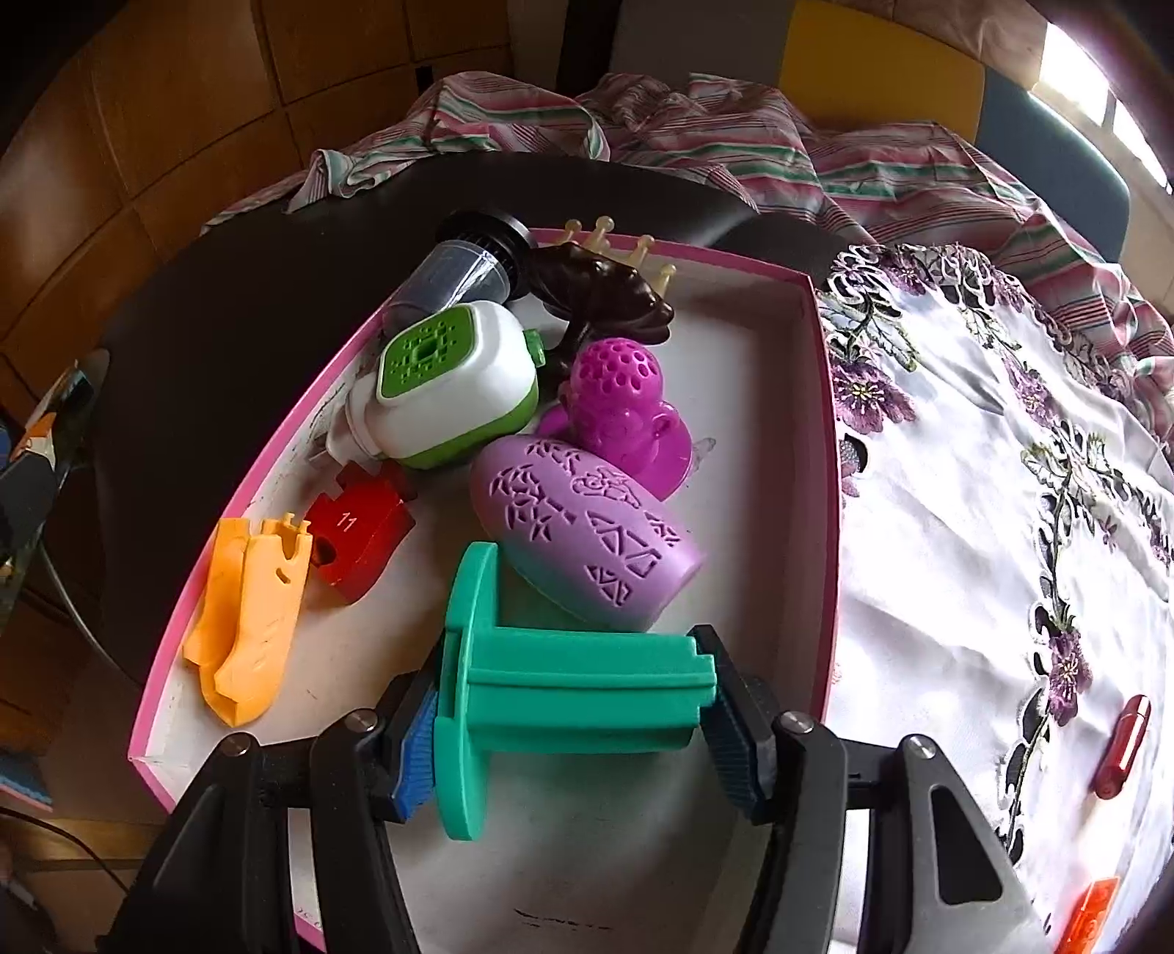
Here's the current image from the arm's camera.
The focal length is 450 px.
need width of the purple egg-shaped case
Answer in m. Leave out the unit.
0.039

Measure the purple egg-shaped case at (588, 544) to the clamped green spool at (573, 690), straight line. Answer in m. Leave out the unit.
0.038

